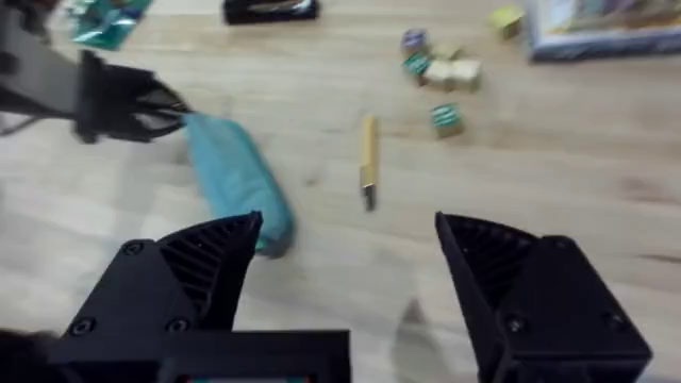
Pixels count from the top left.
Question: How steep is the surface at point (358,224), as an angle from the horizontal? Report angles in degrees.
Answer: 0 degrees

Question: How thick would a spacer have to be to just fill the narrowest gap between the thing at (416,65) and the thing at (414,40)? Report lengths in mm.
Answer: 11 mm

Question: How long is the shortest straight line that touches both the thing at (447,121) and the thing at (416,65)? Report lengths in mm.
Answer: 61 mm

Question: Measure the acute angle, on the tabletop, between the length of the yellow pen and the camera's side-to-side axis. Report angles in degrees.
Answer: 87 degrees

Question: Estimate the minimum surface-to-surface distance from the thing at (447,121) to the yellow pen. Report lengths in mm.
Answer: 78 mm

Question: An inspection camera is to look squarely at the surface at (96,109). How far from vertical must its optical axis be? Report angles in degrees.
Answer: 87 degrees

